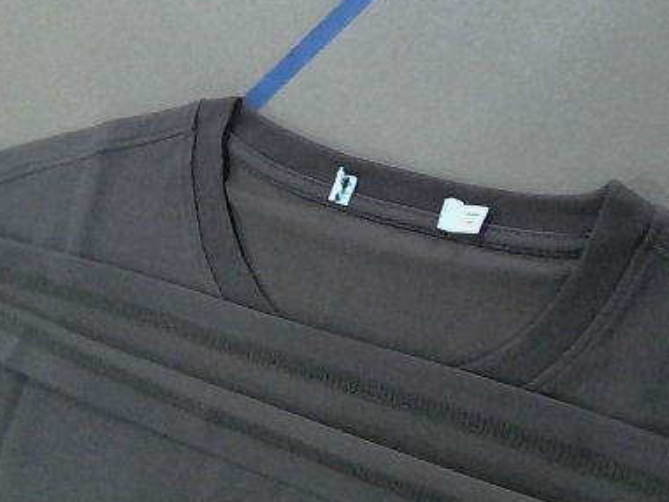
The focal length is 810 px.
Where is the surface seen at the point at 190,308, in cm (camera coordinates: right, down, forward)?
(-6.5, 2.6, 37.8)

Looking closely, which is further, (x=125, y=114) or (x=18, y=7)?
(x=18, y=7)

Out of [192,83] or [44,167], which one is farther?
[44,167]

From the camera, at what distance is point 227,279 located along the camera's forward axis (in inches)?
14.56

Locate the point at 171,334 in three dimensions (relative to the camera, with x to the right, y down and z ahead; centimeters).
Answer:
(-7.4, 3.8, 38.1)

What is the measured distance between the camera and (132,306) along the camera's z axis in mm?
393

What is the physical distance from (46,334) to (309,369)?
0.147m

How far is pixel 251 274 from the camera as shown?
1.195 feet

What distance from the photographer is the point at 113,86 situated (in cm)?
41.1

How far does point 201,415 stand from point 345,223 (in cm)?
10.9

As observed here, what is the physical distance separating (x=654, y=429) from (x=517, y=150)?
117 millimetres

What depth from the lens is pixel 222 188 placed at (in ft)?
1.231

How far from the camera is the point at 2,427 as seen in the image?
0.423 meters

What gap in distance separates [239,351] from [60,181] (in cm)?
13.5

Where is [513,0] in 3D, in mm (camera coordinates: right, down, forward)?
(72, -101, 321)

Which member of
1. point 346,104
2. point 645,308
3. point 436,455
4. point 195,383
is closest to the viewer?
point 645,308

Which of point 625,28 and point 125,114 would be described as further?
point 125,114

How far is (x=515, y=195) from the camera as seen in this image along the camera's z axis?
1.031 ft

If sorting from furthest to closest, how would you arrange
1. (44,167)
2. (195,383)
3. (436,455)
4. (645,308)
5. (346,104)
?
(44,167) → (195,383) → (346,104) → (436,455) → (645,308)

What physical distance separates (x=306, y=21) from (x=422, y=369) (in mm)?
162

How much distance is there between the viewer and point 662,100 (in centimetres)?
29.2

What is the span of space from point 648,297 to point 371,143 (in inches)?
5.11

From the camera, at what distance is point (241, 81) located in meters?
0.376
